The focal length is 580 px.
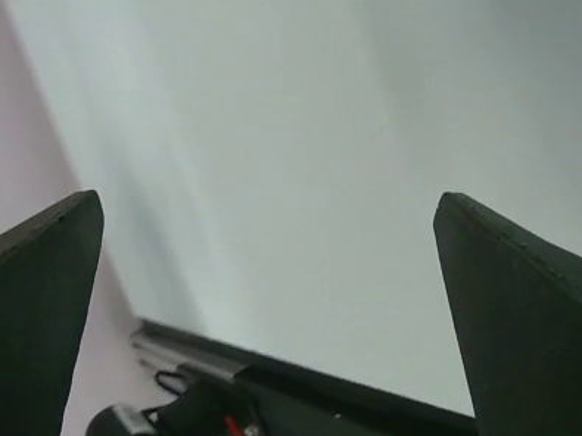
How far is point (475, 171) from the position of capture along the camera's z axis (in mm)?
221

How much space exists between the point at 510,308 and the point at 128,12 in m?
0.399

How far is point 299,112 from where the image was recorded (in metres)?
0.296

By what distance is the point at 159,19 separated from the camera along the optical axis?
0.390 meters

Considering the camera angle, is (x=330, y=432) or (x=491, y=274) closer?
(x=491, y=274)

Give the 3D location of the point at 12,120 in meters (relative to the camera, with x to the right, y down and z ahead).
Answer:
(-0.424, -0.149, 0.855)

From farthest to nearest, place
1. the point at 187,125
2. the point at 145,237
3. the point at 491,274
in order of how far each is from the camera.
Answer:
the point at 145,237
the point at 187,125
the point at 491,274

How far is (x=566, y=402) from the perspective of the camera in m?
0.085

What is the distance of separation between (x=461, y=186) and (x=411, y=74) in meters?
0.049

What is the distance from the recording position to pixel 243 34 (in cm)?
31.6

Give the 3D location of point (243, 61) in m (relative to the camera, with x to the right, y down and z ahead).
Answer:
(-0.027, -0.088, 0.323)

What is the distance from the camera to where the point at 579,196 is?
0.192 m

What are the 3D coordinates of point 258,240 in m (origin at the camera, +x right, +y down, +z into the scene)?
(-0.021, 0.014, 0.364)

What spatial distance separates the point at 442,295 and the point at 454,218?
0.440ft

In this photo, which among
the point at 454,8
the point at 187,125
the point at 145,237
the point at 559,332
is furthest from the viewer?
the point at 145,237

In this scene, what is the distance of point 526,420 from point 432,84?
155mm

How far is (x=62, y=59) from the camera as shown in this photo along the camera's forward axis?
22.74 inches

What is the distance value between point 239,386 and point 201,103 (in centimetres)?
23.5

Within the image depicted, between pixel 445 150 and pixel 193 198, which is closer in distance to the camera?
pixel 445 150

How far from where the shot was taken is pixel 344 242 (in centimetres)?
29.5

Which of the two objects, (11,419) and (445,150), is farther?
(445,150)

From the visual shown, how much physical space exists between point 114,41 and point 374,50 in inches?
11.50

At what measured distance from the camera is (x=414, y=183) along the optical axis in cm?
24.6
